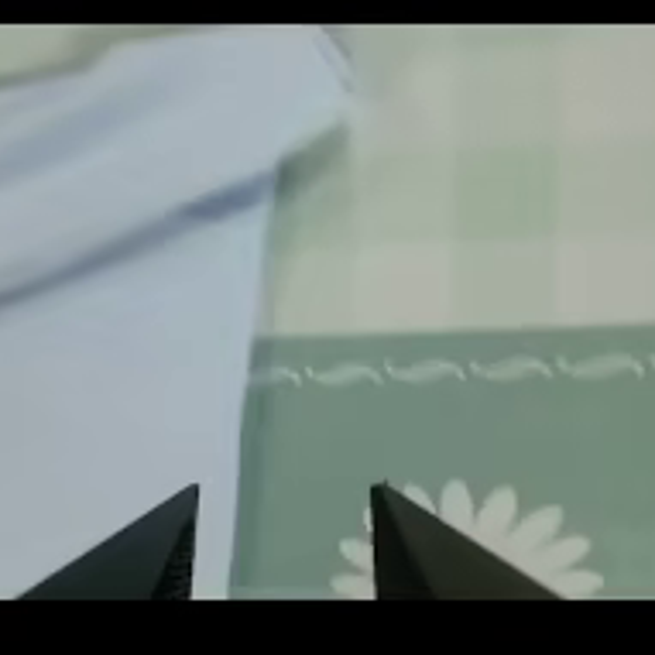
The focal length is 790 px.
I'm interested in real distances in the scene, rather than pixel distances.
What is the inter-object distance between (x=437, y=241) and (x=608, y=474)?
12.3cm

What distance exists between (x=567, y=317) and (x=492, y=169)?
0.222ft

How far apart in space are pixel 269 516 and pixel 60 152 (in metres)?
0.190

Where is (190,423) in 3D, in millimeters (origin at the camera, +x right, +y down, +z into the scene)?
(-63, 44, 359)

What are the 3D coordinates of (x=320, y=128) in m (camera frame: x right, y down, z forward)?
(-0.003, -0.082, 0.328)

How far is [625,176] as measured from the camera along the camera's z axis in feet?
1.038

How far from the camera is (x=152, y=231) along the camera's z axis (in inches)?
13.52

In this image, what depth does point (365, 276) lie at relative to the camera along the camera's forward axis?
1.104 ft

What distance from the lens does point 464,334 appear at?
33.6cm

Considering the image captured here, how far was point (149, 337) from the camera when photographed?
354 mm

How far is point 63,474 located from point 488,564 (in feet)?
0.908

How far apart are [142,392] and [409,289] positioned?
0.131 m

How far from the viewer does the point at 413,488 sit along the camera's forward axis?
351mm

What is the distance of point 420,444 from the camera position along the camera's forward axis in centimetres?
34.6

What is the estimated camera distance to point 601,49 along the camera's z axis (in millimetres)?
310

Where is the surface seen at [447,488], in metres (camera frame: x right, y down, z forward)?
(0.053, 0.071, 0.348)

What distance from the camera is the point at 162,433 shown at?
0.362 meters

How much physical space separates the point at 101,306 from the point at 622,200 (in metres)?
0.224
